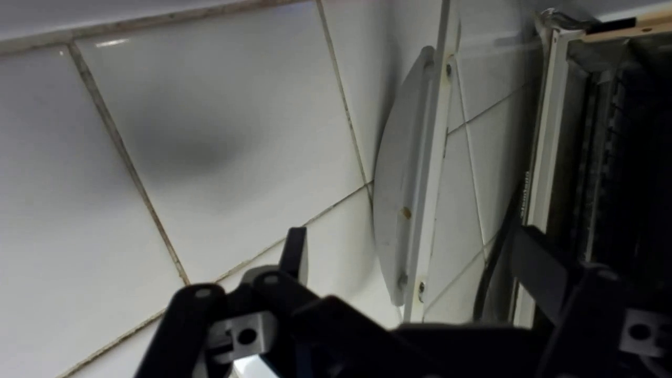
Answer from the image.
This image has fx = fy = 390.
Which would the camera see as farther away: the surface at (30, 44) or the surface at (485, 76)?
The surface at (485, 76).

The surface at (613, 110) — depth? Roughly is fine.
371mm.

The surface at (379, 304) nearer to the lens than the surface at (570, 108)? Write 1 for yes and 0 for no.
1

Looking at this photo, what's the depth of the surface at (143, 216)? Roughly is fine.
146mm.

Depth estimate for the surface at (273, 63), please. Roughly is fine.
176mm.

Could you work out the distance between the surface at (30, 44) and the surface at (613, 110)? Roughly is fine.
440mm.

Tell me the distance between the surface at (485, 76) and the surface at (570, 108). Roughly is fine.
118mm.

